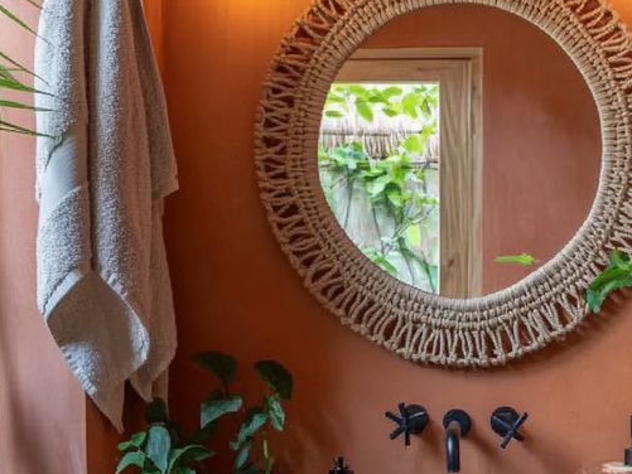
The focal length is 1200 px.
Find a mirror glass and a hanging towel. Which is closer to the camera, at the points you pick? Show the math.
Mirror glass: at (459, 149), depth ≈ 151.5 cm
Hanging towel: at (102, 148), depth ≈ 126.0 cm
Compare the depths: 126.0 < 151.5
Answer: hanging towel
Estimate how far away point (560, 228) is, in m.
1.521
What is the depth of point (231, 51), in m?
1.540
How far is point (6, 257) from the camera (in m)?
1.280
